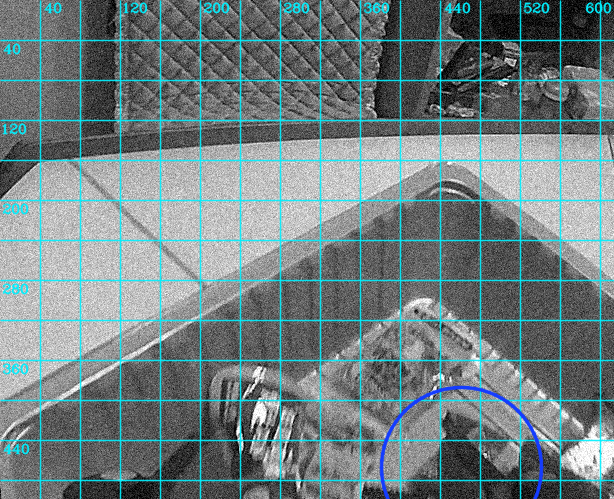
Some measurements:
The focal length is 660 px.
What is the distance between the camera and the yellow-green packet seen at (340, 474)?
The yellow-green packet seen at (340, 474) sits about 0.261 m away.
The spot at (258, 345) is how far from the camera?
Estimated at 0.278 m.
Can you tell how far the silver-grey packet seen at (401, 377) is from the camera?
Around 0.291 m.
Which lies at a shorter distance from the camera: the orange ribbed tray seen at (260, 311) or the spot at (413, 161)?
the orange ribbed tray seen at (260, 311)
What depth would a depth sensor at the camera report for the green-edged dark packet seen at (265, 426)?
The camera is 0.252 m from the green-edged dark packet seen at (265, 426).
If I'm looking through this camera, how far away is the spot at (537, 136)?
Around 0.508 m.
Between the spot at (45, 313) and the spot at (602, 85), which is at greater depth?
It would be the spot at (602, 85).
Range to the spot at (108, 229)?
It's roughly 0.369 m from the lens.
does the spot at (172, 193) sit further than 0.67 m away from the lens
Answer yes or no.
no
